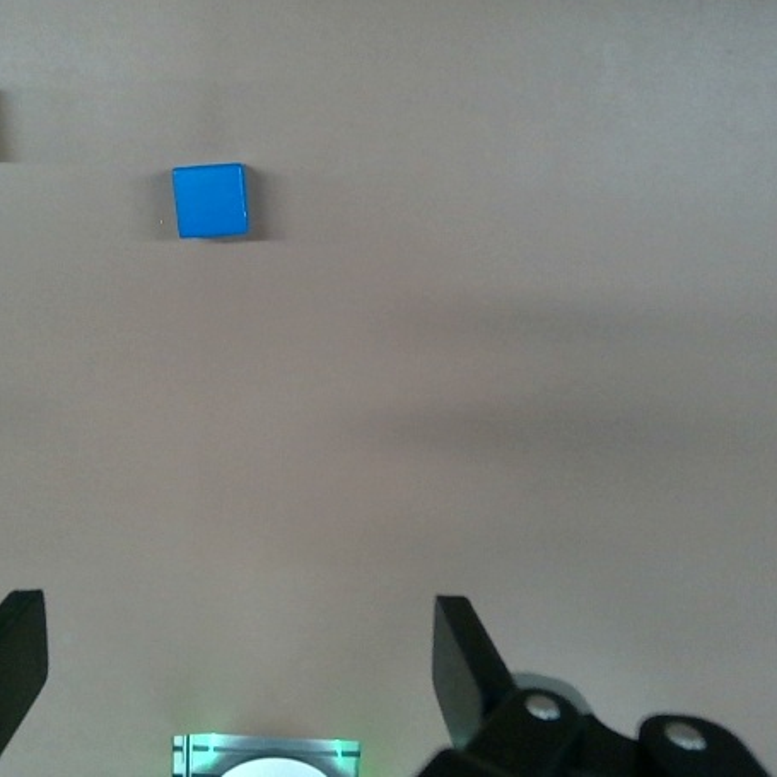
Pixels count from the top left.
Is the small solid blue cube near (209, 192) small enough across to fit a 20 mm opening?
No

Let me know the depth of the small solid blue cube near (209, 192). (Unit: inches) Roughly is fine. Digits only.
18

